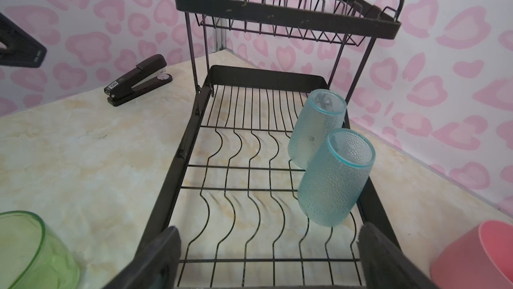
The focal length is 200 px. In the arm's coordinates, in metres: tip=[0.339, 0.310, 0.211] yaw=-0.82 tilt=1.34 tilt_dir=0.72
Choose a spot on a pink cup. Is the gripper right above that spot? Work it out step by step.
Pink cup: pixel (486, 274)
Going straight down, the gripper lands: below the picture
Offset right in the picture: about 0.239 m
Offset up in the picture: about 0.019 m
Picture right, in the arm's axes = (cos(yaw), sin(yaw)) = (cos(-0.82), sin(-0.82)) = (0.682, -0.731)
Picture up, in the arm's axes = (-sin(yaw), cos(yaw)) = (0.731, 0.682)
Move = offset right * picture right + offset up * picture up = 0.239 * (0.682, -0.731) + 0.019 * (0.731, 0.682) = (0.177, -0.162) m
Goal = tip + move = (0.339, 0.310) + (0.177, -0.162) = (0.516, 0.148) m
Distance to move = sqrt(0.177^2 + (-0.162)^2) = 0.240 m
Lined up (within 0.02 m)? 0.240 >= 0.02, so no
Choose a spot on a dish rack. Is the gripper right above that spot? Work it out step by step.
Dish rack: pixel (232, 179)
Going straight down, the gripper lands: below the picture
Offset right in the picture: about -0.034 m
Offset up in the picture: about 0.152 m
Picture right, in the arm's axes = (cos(yaw), sin(yaw)) = (cos(-0.82), sin(-0.82)) = (0.682, -0.731)
Picture up, in the arm's axes = (-sin(yaw), cos(yaw)) = (0.731, 0.682)
Move = offset right * picture right + offset up * picture up = -0.034 * (0.682, -0.731) + 0.152 * (0.731, 0.682) = (0.088, 0.129) m
Goal = tip + move = (0.339, 0.310) + (0.088, 0.129) = (0.427, 0.439) m
Distance to move = sqrt(0.088^2 + 0.129^2) = 0.156 m
Lined up (within 0.02 m)? 0.156 >= 0.02, so no
